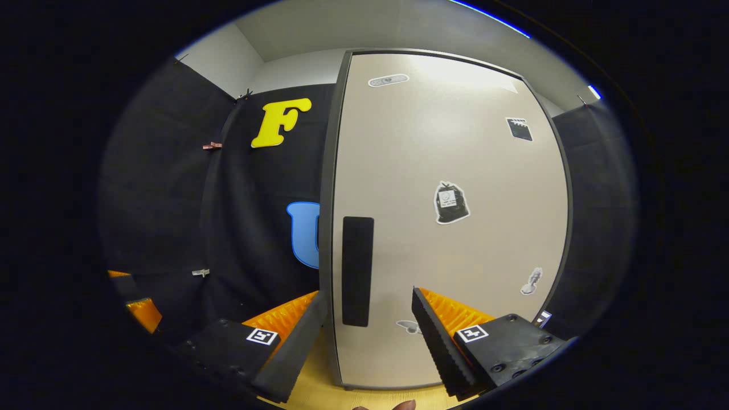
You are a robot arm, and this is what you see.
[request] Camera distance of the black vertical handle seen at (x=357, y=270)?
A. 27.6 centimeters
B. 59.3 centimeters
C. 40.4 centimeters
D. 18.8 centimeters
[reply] D. 18.8 centimeters
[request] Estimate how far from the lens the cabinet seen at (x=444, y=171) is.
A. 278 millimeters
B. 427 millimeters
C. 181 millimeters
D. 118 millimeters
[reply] C. 181 millimeters
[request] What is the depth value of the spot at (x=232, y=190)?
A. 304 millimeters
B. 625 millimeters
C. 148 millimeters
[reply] B. 625 millimeters
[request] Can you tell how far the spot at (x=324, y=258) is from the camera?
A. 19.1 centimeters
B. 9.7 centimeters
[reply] A. 19.1 centimeters
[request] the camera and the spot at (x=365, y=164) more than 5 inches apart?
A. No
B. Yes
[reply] B. Yes
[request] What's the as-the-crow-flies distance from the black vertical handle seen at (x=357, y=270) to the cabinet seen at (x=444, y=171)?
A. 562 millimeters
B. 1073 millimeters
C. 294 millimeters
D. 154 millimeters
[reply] D. 154 millimeters
